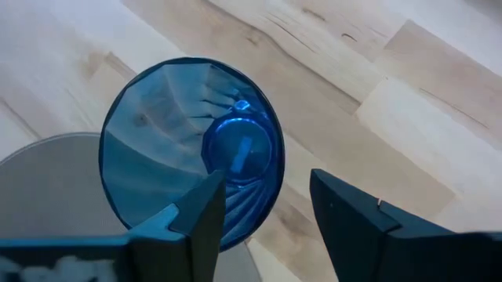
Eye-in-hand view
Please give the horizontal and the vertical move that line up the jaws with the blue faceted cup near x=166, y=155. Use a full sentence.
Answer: To center the blue faceted cup near x=166, y=155 on the tool axis, the gripper moves 2.0 inches left and 0.1 inches up.
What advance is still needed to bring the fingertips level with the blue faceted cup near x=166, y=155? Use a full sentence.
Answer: In the pointing direction, the distance still to close between the jaws and the blue faceted cup near x=166, y=155 is 0.8 inches.
